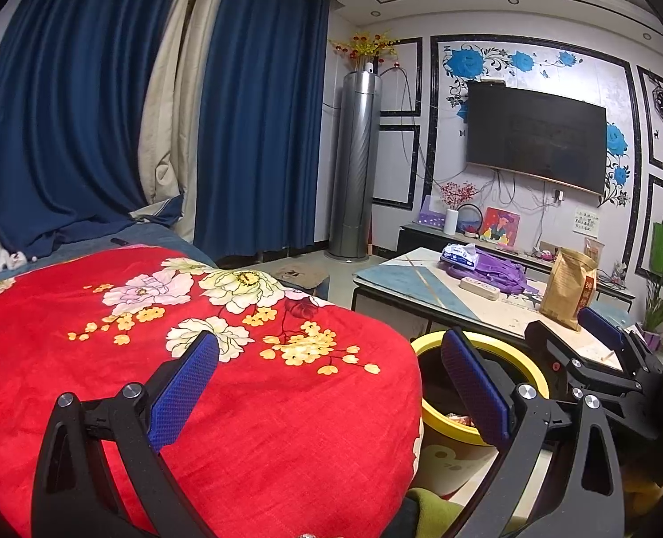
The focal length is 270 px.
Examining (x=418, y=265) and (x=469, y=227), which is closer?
(x=418, y=265)

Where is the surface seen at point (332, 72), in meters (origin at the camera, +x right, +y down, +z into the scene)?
(0.015, -1.900, 2.148)

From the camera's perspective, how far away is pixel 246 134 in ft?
5.772

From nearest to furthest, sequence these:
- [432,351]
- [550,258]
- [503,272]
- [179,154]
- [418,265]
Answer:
[432,351] < [503,272] < [418,265] < [179,154] < [550,258]

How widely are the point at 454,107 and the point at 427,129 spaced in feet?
1.139

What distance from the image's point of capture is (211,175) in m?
1.659

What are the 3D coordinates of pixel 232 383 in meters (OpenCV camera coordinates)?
(-0.097, 0.114, 0.243)

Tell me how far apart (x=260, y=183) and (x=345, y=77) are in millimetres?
1328

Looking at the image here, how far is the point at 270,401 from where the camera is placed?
222mm

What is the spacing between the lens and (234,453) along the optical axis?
165mm

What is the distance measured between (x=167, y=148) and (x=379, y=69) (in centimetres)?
219.9

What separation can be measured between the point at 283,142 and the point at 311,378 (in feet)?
6.907

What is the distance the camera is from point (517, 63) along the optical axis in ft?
4.606

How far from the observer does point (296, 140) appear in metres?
2.099

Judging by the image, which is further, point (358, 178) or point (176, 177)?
point (358, 178)

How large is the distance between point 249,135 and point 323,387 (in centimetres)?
197.4

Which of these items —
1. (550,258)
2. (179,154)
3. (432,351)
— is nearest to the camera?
(432,351)

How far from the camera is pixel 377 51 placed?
2.122 metres

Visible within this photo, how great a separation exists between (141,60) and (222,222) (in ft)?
4.306

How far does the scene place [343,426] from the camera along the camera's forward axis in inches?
8.28

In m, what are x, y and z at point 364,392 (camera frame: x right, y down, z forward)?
(0.033, 0.123, 0.251)

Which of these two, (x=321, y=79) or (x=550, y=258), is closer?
(x=550, y=258)

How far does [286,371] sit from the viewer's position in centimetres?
27.4
